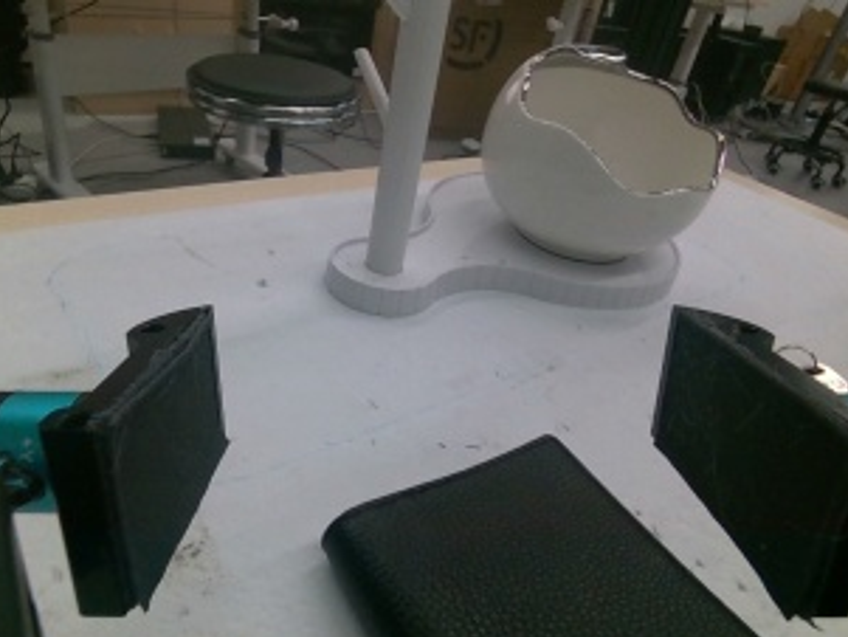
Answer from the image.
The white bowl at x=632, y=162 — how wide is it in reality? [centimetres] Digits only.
12.5
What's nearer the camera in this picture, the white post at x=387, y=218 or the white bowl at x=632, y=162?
white post
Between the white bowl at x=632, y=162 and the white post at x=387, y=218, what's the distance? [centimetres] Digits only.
17.8
